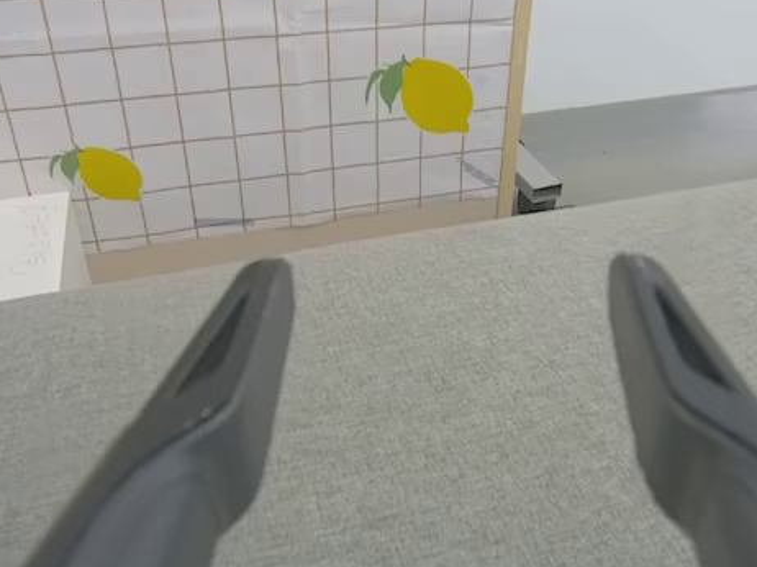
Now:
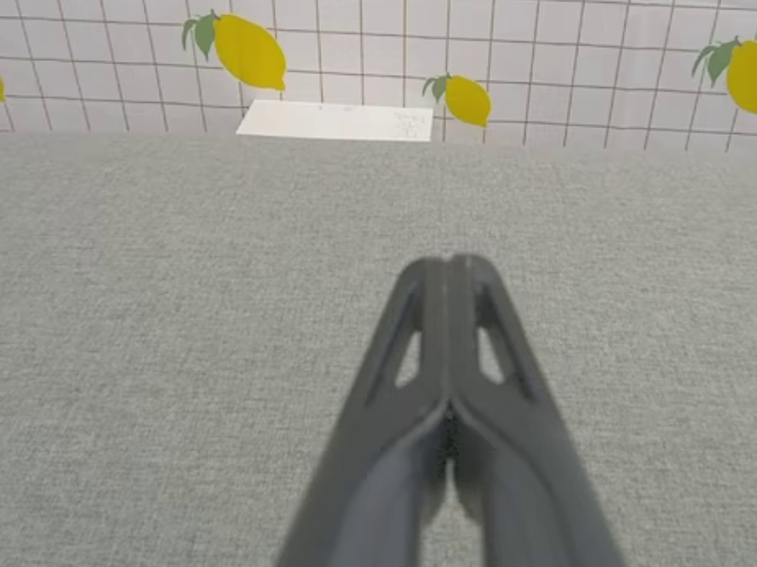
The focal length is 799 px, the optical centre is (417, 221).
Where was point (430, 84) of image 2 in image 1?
[56, 162]
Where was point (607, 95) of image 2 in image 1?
[277, 141]
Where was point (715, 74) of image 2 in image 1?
[389, 99]
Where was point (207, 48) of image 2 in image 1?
out of view
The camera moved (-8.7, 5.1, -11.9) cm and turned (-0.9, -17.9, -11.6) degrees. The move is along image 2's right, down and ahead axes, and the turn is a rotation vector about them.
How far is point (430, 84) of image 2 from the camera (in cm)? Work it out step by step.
In image 1: (56, 162)
Lens distortion: small
With the camera's turn undone = (56, 162) rotated by (0.9, 17.9, 11.6) degrees = (344, 113)
Parallax in x = 344 - 430 = -86 px
Pixels from centre = 344 - 417 = -73 px
Depth = (focal length * move right - pixels from centre * move ahead) / parallax = (799 * (-8.7) - (-73) * (-11.9)) / (-86) = (-6951.3 - 868.7) / (-86) = -7820 / (-86) = 90.9 cm
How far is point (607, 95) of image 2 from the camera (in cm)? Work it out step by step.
In image 1: (277, 141)
Lens distortion: small
With the camera's turn undone = (277, 141) rotated by (0.9, 17.9, 11.6) degrees = (547, 127)
Parallax in x = 547 - 607 = -60 px
Pixels from centre = 547 - 417 = 130 px
Depth = (focal length * move right - pixels from centre * move ahead) / parallax = (799 * (-8.7) - 130 * (-11.9)) / (-60) = (-6951.3 - (-1547)) / (-60) = -5404.3 / (-60) = 90.1 cm
